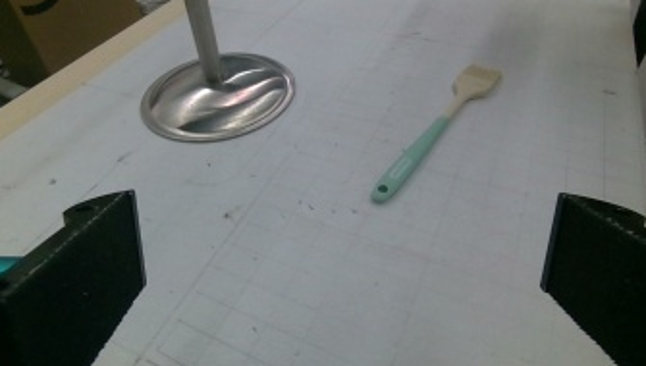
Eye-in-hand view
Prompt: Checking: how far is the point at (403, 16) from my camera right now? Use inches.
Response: 20 in.

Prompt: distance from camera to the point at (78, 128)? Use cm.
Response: 37 cm.

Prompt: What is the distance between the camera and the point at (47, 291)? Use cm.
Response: 6 cm.

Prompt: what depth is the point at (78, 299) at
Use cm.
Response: 7 cm.

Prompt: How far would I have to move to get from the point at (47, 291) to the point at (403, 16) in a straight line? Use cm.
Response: 51 cm.

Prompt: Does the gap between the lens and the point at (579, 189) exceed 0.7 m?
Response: No.

